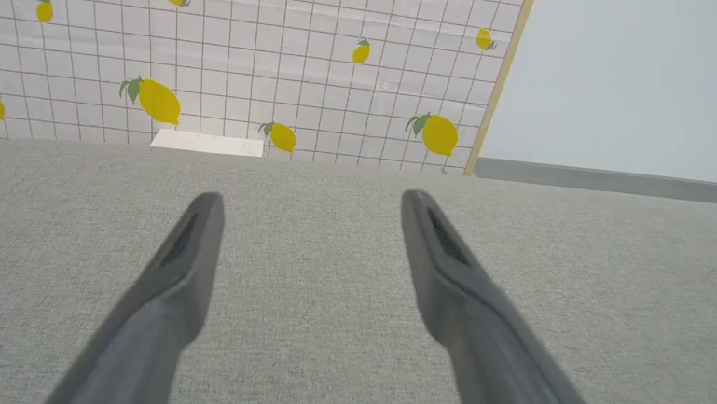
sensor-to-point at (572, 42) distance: 104.2 cm
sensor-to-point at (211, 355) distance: 22.5 cm
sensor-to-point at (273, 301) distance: 26.4 cm
